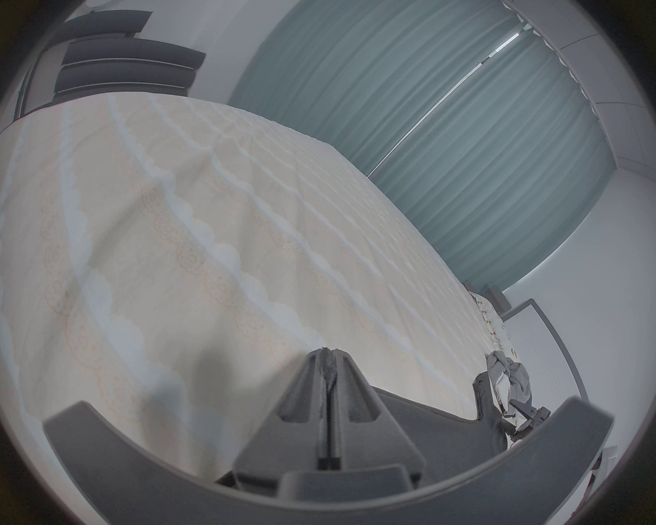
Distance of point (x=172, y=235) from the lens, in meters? 0.094
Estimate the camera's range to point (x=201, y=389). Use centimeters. 6.1
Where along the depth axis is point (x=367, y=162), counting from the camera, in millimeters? 1289
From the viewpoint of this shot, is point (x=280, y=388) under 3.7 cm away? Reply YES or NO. NO
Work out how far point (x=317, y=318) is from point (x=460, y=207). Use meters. 1.589
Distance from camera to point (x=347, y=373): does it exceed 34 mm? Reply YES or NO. YES
